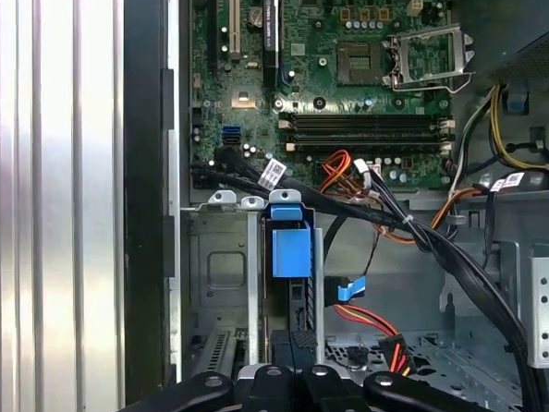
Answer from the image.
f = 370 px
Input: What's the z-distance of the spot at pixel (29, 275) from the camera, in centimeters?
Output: approx. 35.0 centimeters
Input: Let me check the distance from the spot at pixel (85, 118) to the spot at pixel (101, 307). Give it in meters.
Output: approx. 0.186 meters
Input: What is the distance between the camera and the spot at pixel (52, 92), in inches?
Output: approx. 13.9 inches
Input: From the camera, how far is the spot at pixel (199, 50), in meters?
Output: approx. 0.342 meters
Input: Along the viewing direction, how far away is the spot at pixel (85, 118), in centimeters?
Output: approx. 35.5 centimeters
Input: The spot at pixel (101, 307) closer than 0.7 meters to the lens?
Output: yes
